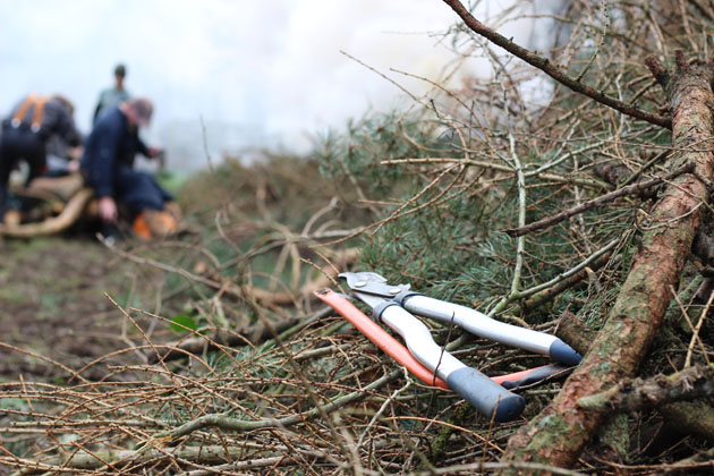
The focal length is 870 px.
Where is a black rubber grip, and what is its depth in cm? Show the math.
Pixel: (485, 394)
Edge pixels: (449, 374), (519, 414)
Apparent span = sqrt((519 - 449)^2 + (414 - 374)^2) = 81 px
Actual span ≈ 11.1 cm
Depth = focal length * actual span / apparent span = 870 * 11.1 / 81 = 119.2 cm
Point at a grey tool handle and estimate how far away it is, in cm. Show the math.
Pixel: (490, 326)
Edge pixels: (397, 297), (580, 358)
Apparent span = sqrt((580 - 397)^2 + (358 - 297)^2) = 193 px
Actual span ≈ 30.7 cm
Depth = focal length * actual span / apparent span = 870 * 30.7 / 193 = 138.4 cm
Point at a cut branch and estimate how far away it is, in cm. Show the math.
Pixel: (597, 202)
Edge pixels: (509, 234), (693, 166)
Apparent span = sqrt((693 - 509)^2 + (234 - 166)^2) = 196 px
Actual span ≈ 29.5 cm
Depth = focal length * actual span / apparent span = 870 * 29.5 / 196 = 130.9 cm
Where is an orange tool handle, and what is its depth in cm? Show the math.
Pixel: (408, 358)
Edge pixels: (313, 292), (562, 372)
Apparent span = sqrt((562 - 313)^2 + (372 - 292)^2) = 262 px
Actual span ≈ 42.7 cm
Depth = focal length * actual span / apparent span = 870 * 42.7 / 262 = 141.8 cm
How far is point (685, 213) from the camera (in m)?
1.303
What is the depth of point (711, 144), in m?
1.410
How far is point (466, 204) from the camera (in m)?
1.918
